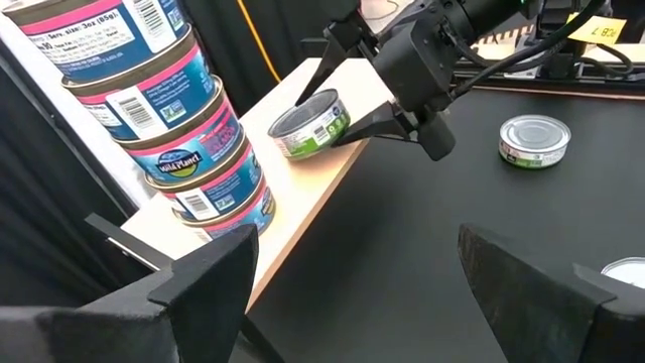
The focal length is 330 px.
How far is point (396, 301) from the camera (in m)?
0.38
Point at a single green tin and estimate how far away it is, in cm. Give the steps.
Position in the image: (309, 125)
Endpoints: (279, 146), (344, 105)
Span in the image = sqrt((344 - 279)**2 + (146 - 105)**2) = 77 px
Physical span ~ 7.7 cm
Distance from the camera = focal length * physical span / span in the image = 330 * 7.7 / 77 = 33.0 cm
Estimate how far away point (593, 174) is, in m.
0.44
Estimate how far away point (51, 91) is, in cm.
83.8
